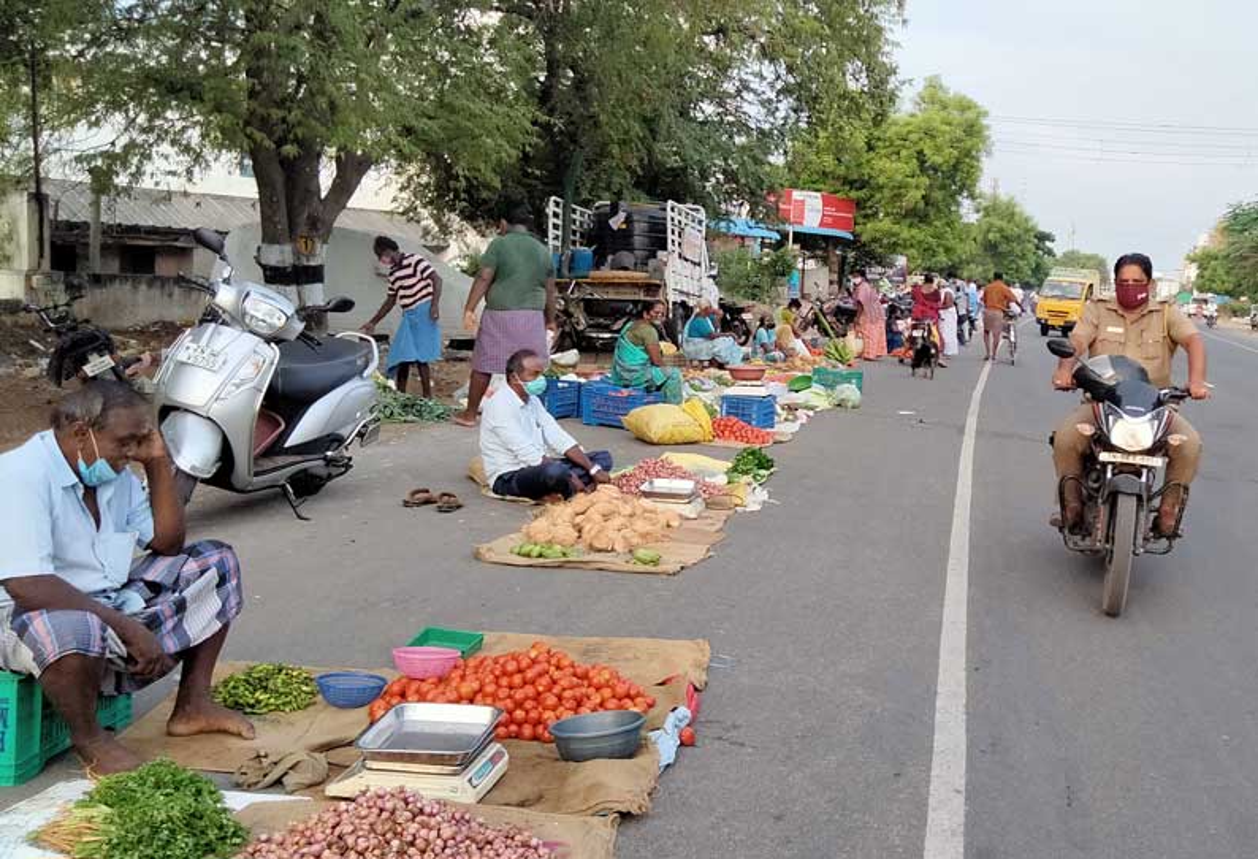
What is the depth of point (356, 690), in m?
4.81
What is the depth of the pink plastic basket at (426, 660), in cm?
504.3
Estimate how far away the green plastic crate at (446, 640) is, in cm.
546.1
